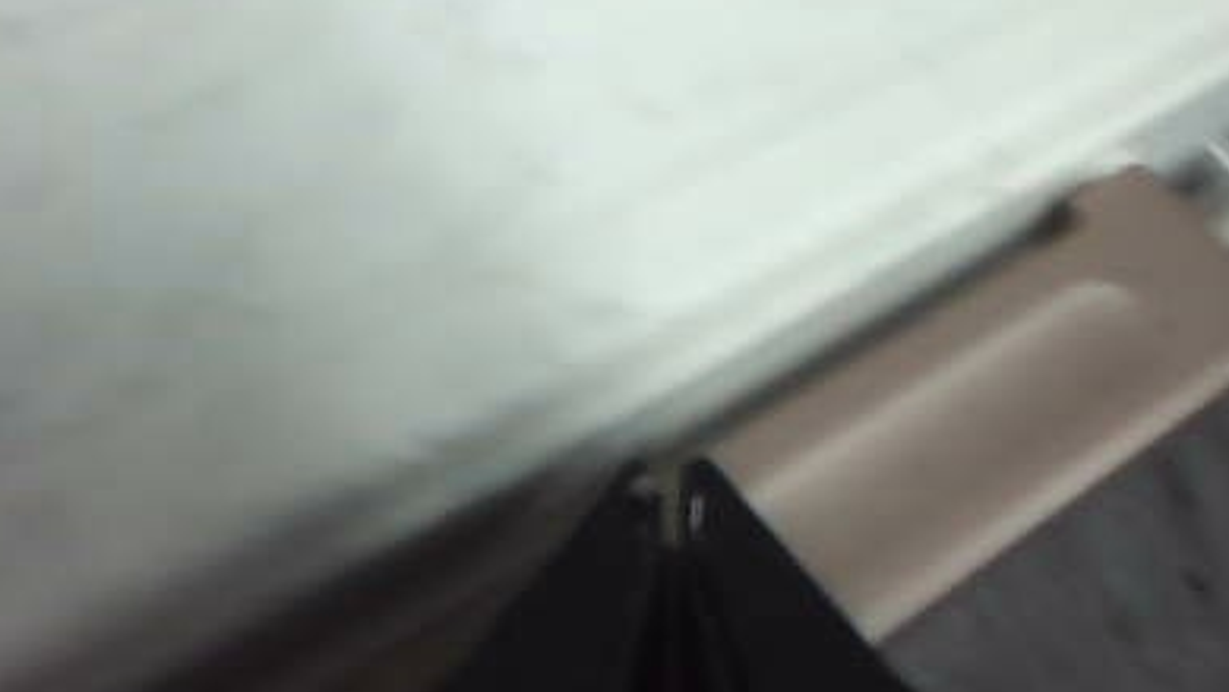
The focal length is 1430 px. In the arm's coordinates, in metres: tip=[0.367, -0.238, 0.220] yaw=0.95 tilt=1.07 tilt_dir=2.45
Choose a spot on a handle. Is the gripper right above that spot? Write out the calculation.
Handle: at (1028, 399)
Where the gripper would land: (671, 452)
Gap right in the picture ≈ 0.037 m
Gap up in the picture ≈ 0.009 m
Picture right, in the arm's axes = (cos(yaw), sin(yaw)) = (cos(0.95), sin(0.95)) = (0.582, 0.813)
Picture up, in the arm's axes = (-sin(yaw), cos(yaw)) = (-0.813, 0.582)
Move = gap right × picture right + gap up × picture up = 0.037 × (0.582, 0.813) + 0.009 × (-0.813, 0.582) = (0.014, 0.035) m
New position = tip + move = (0.367, -0.238) + (0.014, 0.035) = (0.381, -0.203) m
Length of the move = √(0.014² + 0.035²) = 0.038 m
Lined up (within 0.02 m)? 0.038 ≥ 0.02, so no
